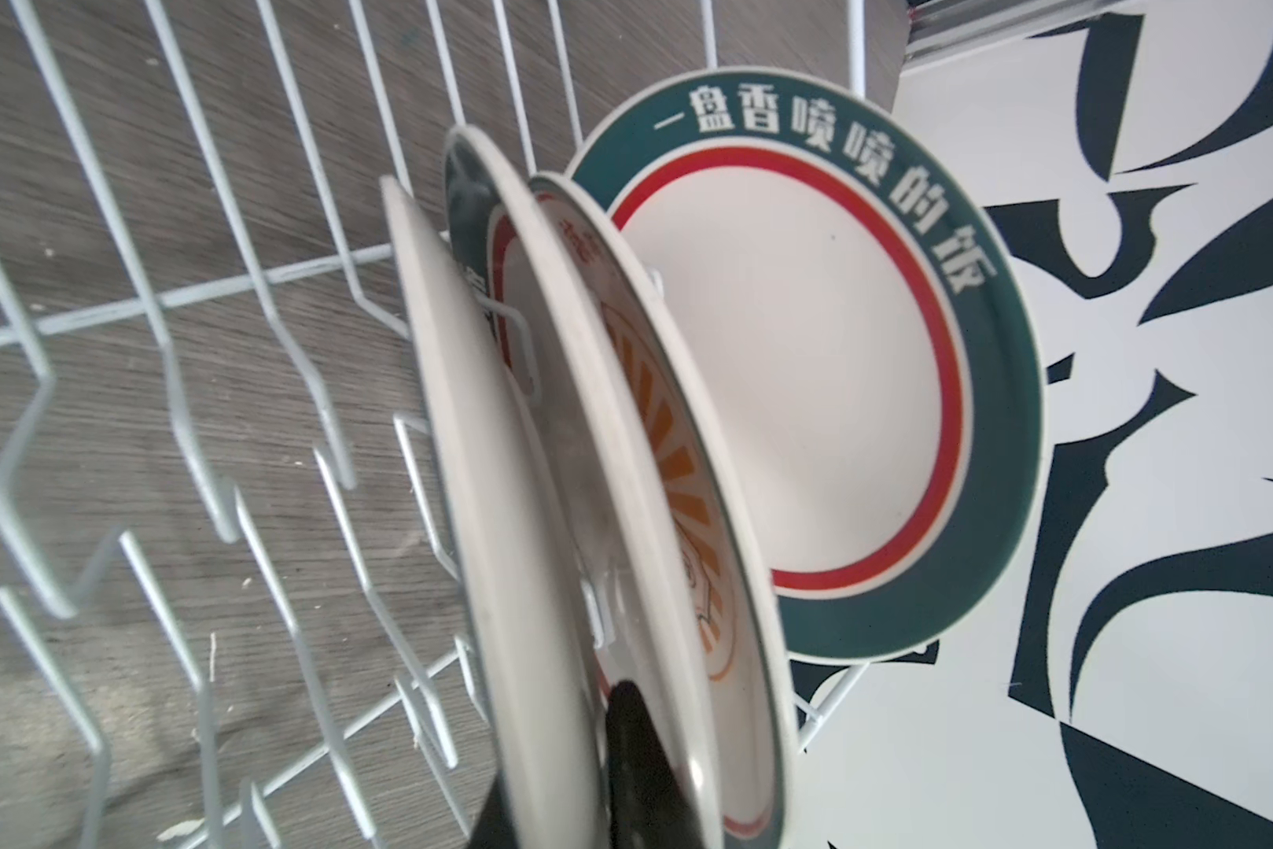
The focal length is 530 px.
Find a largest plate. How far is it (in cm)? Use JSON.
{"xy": [826, 256], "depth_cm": 13.9}
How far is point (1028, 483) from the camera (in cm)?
11.8
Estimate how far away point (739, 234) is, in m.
0.149
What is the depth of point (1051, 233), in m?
0.379
